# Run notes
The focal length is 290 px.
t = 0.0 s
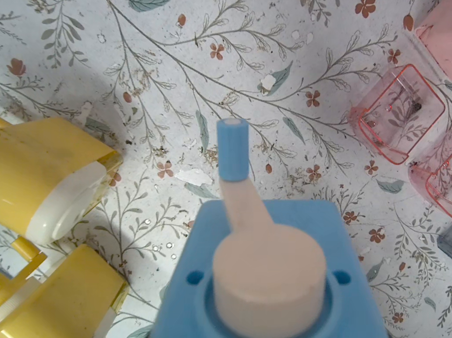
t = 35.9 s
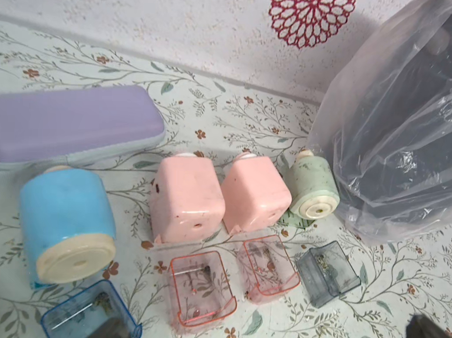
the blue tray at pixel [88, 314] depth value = 26.5 centimeters.
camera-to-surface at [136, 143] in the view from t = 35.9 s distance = 35.0 centimeters.
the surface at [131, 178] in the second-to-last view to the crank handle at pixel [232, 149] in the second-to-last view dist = 18.7 centimeters.
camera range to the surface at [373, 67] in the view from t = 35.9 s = 34.0 centimeters.
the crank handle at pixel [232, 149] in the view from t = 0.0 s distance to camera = 10.3 centimeters.
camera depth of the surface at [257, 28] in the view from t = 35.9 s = 52.1 centimeters.
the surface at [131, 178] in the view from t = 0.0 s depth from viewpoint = 27.1 centimeters.
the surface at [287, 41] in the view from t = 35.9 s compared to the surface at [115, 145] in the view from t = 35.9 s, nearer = The surface at [115, 145] in the view from t = 35.9 s.
